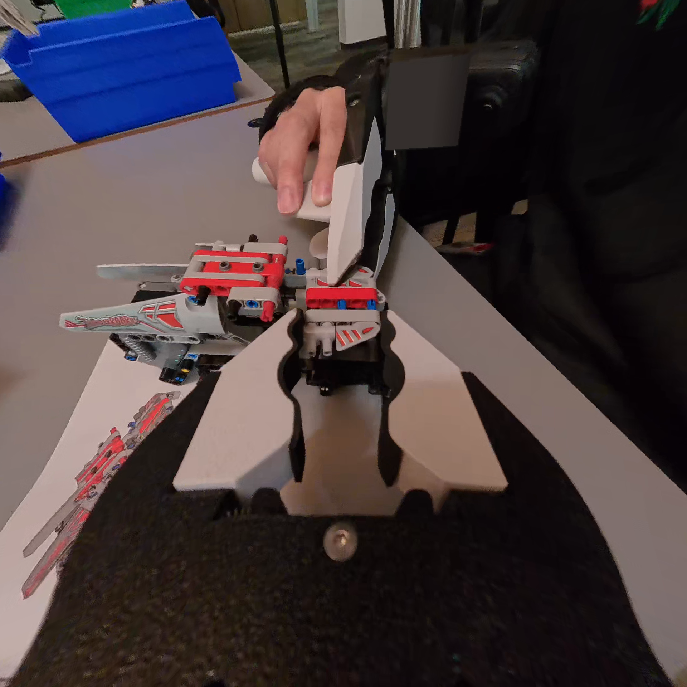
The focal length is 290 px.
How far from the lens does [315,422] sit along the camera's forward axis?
19.0 centimetres

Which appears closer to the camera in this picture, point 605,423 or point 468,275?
point 605,423

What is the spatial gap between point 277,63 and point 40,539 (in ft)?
13.403

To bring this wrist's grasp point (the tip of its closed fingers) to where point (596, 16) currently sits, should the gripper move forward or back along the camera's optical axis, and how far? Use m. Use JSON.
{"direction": "forward", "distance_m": 0.040}

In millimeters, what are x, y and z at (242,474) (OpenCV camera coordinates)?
(-22, 29, 64)

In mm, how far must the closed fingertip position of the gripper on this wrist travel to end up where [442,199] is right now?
272

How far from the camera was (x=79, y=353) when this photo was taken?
0.761 ft

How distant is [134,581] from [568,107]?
345mm

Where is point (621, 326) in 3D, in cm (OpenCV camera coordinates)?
(17.7, -1.1, 18.4)

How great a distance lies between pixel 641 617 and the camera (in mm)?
131

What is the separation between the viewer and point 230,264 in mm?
140

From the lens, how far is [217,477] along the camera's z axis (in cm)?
6.4

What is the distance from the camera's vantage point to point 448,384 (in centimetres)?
9.0

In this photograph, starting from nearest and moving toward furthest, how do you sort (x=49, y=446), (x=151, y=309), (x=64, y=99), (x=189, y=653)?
(x=189, y=653), (x=151, y=309), (x=49, y=446), (x=64, y=99)

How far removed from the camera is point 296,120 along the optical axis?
17.3cm

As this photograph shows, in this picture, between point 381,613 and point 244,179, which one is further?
point 244,179

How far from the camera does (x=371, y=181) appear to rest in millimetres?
167

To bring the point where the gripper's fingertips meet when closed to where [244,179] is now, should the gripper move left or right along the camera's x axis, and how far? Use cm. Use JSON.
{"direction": "left", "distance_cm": 12.5}

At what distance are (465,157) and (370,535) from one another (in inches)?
14.06

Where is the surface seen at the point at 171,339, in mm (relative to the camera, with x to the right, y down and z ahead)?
(-95, -2, 159)

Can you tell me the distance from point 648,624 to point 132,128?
2.486ft

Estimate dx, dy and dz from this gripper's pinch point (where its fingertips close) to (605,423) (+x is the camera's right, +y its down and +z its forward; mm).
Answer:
(161, 64, 24)

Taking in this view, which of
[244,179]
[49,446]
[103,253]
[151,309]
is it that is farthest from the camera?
[244,179]

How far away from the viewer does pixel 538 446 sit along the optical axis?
7.1 centimetres

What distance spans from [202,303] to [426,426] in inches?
4.40

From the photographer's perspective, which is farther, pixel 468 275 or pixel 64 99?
pixel 64 99

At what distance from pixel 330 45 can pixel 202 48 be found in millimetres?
3931
